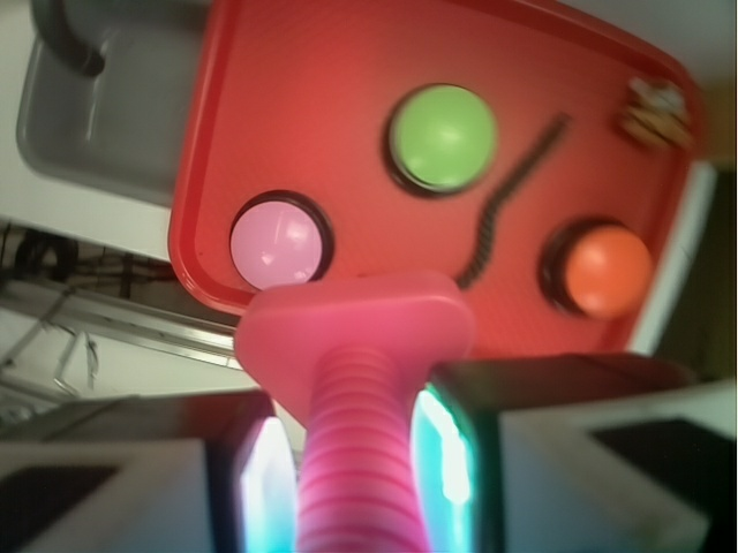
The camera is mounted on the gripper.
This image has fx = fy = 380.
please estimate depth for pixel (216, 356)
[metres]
0.340 metres
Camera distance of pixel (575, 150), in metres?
0.293 metres
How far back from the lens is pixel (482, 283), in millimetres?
317 millimetres
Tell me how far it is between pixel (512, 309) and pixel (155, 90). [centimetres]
34.3 centimetres
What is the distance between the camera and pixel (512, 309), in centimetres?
32.1 centimetres
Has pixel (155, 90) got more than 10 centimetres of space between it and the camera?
yes
